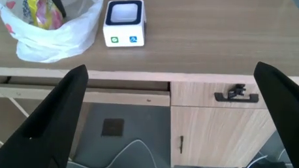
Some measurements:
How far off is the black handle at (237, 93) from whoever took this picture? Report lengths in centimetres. 50.3
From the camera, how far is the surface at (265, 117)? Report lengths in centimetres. 62.0
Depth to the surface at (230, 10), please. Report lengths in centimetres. 60.8
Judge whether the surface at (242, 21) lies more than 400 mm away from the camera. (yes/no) Yes.
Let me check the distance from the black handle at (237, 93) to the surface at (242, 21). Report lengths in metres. 0.211
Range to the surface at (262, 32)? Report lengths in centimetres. 54.2
